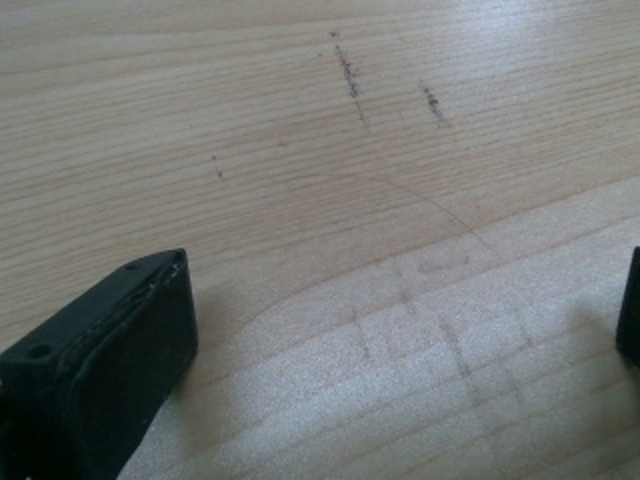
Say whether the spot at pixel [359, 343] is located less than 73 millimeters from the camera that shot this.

no

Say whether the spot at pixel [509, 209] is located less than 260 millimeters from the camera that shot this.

yes

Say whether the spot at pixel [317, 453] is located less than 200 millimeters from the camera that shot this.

yes

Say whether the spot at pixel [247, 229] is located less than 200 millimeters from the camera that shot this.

yes

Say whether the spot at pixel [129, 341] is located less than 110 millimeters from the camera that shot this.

yes

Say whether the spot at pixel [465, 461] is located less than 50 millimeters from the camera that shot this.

no

